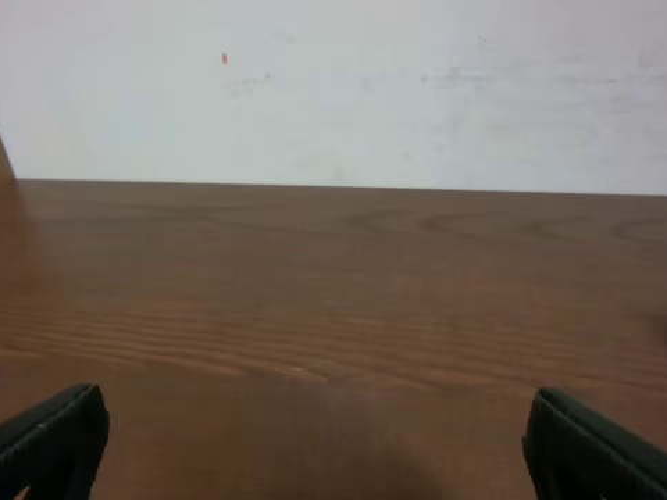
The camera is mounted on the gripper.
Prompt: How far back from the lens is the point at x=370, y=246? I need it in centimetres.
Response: 49.0 cm

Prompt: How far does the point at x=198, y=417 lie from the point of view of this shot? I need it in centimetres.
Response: 29.9 cm

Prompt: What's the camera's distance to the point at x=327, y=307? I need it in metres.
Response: 0.402 m

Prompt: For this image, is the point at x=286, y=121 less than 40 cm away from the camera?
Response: No

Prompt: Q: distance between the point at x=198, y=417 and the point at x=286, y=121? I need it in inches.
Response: 16.3 in

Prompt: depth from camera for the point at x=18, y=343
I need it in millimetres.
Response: 359 mm

